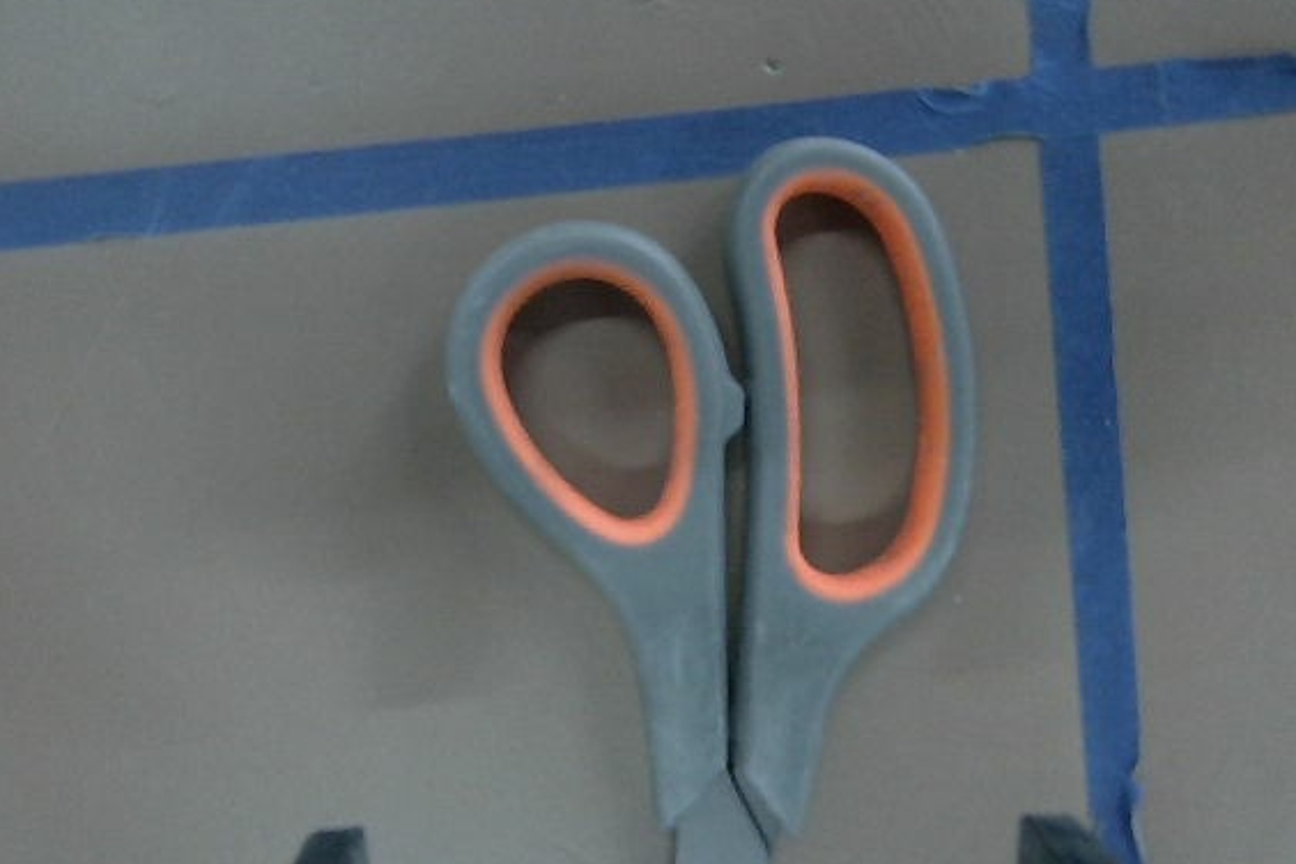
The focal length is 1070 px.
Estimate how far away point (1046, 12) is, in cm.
16.5
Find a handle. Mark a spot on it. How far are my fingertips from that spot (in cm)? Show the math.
Where the fingertips would meet: pixel (686, 849), depth ≈ 16.0 cm
Handle: pixel (810, 616), depth ≈ 16.3 cm
Forward = object depth - fingertip depth = 16.3 - 16.0 = 0.3 cm
Right of the fingertips ≈ 1.9 cm
Down from the fingertips ≈ -3.5 cm
Straight-line distance = sqrt(forward^2 + right^2 + down^2) = sqrt(0.3^2 + 1.9^2 + (-3.5)^2) = 4.0 cm
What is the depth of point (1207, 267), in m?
0.170
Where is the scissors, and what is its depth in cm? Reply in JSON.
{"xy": [736, 697], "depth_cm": 16.7}
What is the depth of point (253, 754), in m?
0.171
